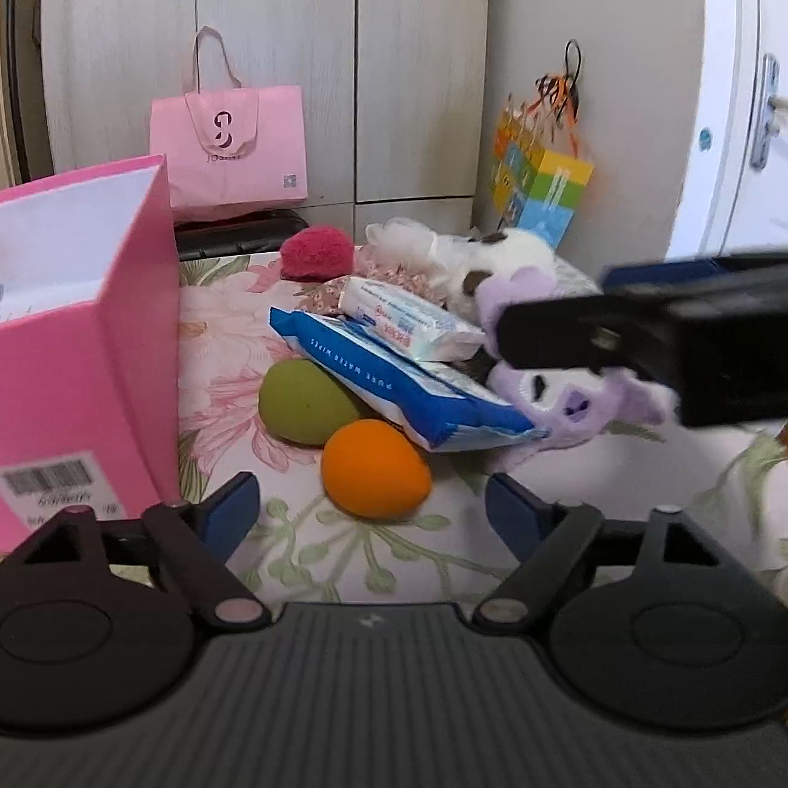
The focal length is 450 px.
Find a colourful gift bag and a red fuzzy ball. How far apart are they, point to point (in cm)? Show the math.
Colourful gift bag: pixel (542, 182), depth ≈ 72.2 cm
Red fuzzy ball: pixel (318, 252), depth ≈ 35.3 cm
Offset across the image ≈ 43.2 cm
Depth offset = 72.2 − 35.3 = 36.9 cm
Distance = √(offset across the image² + depth offset²) = √(43.2² + 36.9²) = 56.8 cm
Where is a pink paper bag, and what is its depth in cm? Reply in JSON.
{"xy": [230, 152], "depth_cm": 78.6}
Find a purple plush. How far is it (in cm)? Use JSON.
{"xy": [576, 394], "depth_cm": 20.9}
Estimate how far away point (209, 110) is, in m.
0.758
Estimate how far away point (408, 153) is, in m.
1.036
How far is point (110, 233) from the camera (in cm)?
33.7
